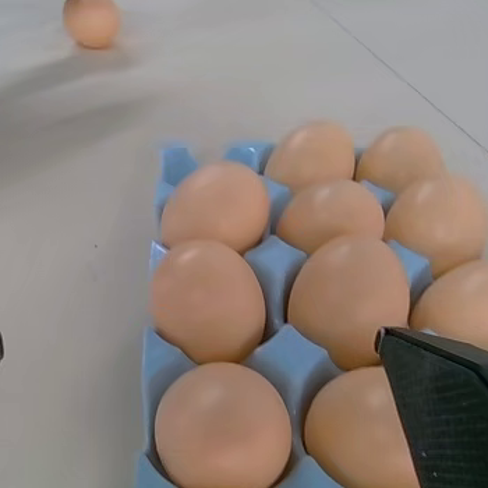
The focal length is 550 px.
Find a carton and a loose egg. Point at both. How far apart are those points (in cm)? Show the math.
Carton: pixel (286, 353), depth ≈ 17.3 cm
Loose egg: pixel (91, 16), depth ≈ 39.7 cm
Difference in the image plane ≈ 24.2 cm
Depth difference = 39.7 - 17.3 = 22.4 cm
Straight-line distance = sqrt(difference in the image plane^2 + depth difference^2) = sqrt(24.2^2 + 22.4^2) = 33.0 cm
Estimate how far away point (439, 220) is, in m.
0.212
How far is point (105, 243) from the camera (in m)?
0.266
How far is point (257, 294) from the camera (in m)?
0.186
